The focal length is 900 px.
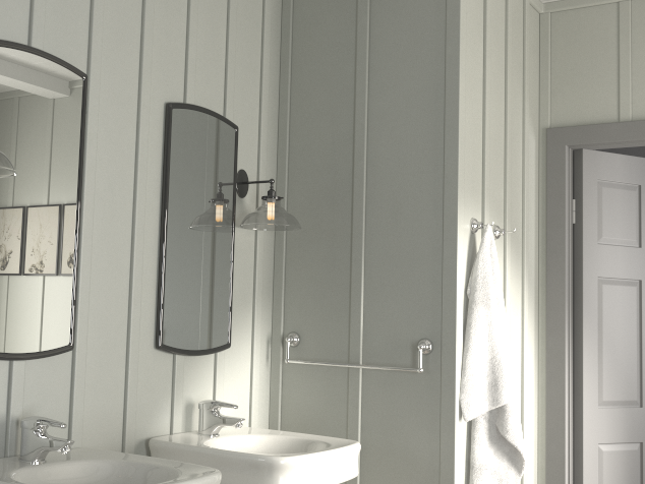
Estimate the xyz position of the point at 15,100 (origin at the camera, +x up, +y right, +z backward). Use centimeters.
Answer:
(39, -85, -241)

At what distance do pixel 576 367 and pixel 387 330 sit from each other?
1160mm

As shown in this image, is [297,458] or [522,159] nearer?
[297,458]

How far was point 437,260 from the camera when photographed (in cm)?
329

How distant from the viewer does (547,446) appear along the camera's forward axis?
13.3ft

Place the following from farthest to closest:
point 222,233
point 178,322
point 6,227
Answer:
point 222,233 → point 178,322 → point 6,227

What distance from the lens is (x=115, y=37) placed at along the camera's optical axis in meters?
2.80

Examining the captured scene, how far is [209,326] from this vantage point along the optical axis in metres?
3.19

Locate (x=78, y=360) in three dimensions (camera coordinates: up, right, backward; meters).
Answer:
(-0.35, -0.72, -2.61)

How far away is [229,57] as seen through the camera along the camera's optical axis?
10.9ft

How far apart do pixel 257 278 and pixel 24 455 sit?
1331 millimetres

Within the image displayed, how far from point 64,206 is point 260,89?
3.96 feet

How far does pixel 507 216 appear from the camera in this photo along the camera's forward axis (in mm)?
3737

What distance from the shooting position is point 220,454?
2705 millimetres

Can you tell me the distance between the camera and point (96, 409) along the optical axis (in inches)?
106

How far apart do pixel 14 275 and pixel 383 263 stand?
57.5 inches

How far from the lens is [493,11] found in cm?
369

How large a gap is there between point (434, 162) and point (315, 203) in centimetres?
51

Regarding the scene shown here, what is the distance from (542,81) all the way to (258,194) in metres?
1.53

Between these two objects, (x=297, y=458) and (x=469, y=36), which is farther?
(x=469, y=36)

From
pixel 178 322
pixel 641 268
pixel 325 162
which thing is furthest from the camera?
pixel 641 268

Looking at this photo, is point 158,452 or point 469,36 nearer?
point 158,452

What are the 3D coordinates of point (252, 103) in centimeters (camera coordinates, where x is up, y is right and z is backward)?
(54, -27, -349)
